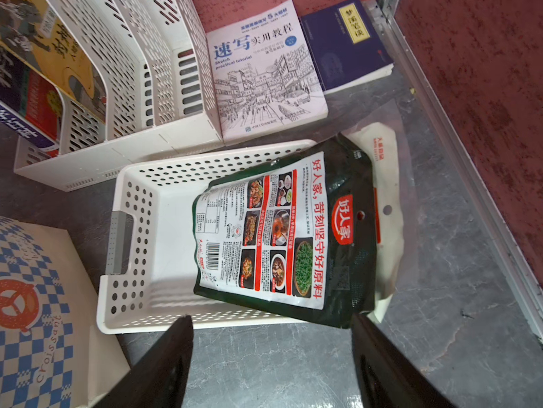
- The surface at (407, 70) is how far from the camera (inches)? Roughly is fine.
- Approx. 17 in
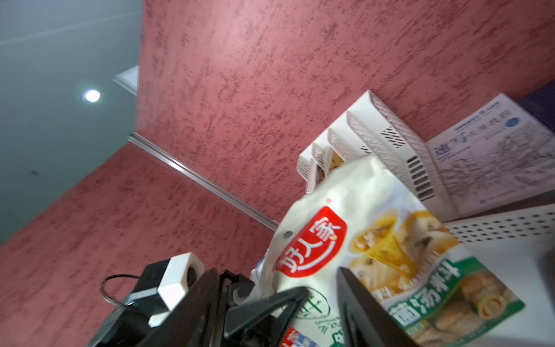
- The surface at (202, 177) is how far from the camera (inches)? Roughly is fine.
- Approx. 40 in
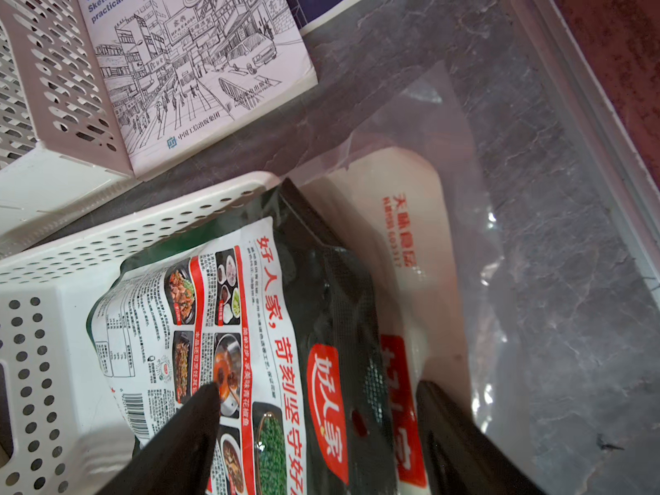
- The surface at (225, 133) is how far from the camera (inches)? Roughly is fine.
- Approx. 10 in
